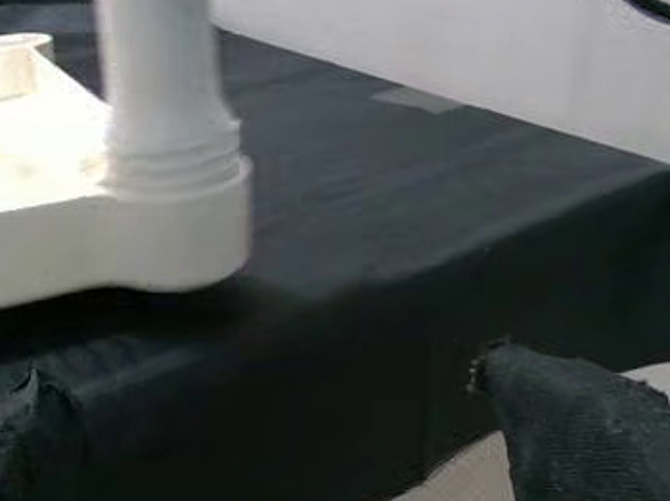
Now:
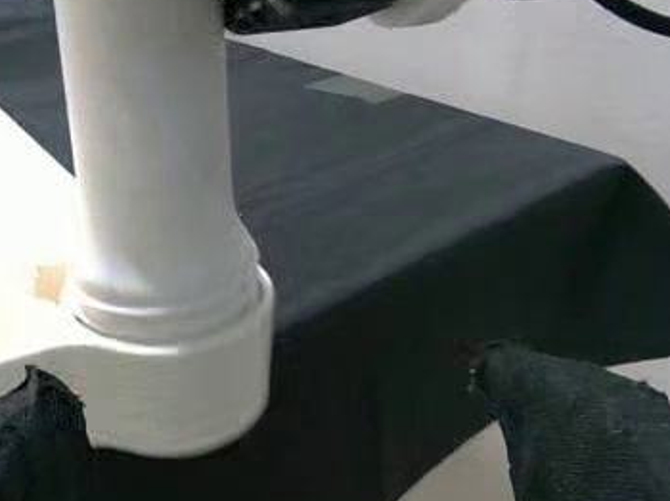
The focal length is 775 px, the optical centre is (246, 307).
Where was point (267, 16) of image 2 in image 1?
moved
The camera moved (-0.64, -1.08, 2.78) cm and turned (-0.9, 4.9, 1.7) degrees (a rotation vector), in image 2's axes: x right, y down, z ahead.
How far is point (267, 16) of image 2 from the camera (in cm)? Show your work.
Match in image 1: it moved, so can't triangulate
Estimated depth ≈ 14.3 cm
